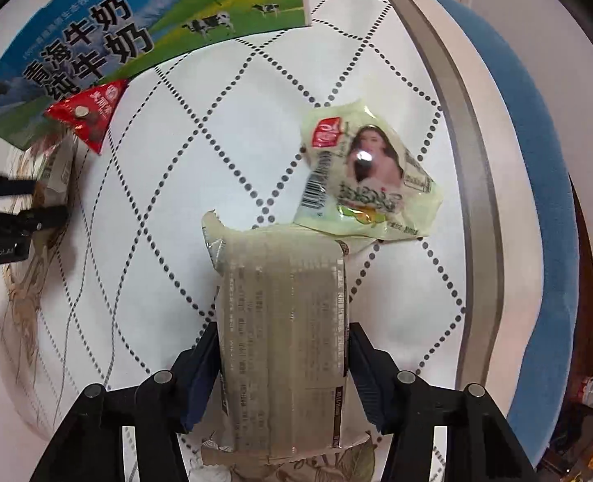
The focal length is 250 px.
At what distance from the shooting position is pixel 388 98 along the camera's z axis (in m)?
0.12

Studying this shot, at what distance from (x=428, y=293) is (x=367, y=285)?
32mm

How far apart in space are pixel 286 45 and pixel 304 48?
0.045 feet

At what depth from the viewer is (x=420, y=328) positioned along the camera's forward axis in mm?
108

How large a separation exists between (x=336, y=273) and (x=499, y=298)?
93mm

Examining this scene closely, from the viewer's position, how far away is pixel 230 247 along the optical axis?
0.09 meters

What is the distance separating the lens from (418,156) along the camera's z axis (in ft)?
0.40

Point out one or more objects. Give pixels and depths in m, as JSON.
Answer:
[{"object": "beige packet", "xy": [281, 345], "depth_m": 0.083}]

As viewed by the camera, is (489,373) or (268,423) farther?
(489,373)

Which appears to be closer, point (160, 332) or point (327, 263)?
point (327, 263)

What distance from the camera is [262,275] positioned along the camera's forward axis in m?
0.09

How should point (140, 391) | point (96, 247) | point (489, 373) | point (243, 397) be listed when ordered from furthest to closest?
point (96, 247) → point (489, 373) → point (243, 397) → point (140, 391)

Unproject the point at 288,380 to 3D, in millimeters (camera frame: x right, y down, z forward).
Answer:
(-3, 49, 80)

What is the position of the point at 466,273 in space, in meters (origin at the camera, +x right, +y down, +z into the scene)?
(0.086, 0.014, 0.106)

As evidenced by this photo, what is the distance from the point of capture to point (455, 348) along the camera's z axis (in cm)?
10.2

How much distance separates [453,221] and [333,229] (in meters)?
0.07

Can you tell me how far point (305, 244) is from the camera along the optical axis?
0.09 meters

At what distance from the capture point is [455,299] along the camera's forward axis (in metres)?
0.10
